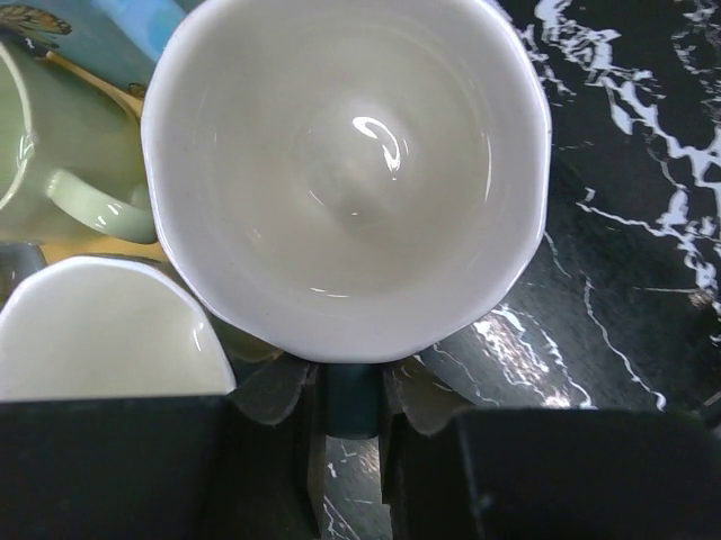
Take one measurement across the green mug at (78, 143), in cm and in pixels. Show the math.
Physical size ≈ 7.4 cm
Opposite edges: (78, 77), (78, 239)
Size in pixels = 239 - 77 = 162 px
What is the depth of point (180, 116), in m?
0.089
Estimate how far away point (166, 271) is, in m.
0.128
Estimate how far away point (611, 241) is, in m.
0.222
